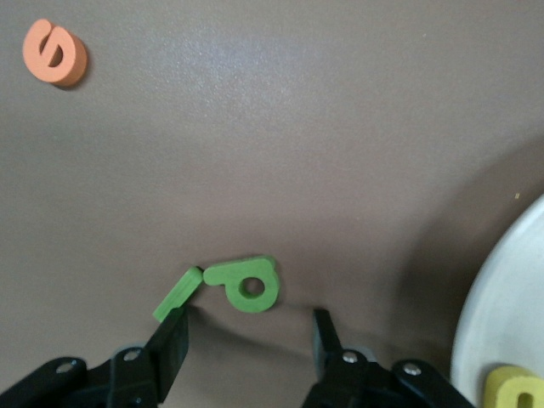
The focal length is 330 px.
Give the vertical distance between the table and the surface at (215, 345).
Its height is 0.0 cm.

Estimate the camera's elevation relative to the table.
The camera is at 14.7 cm.

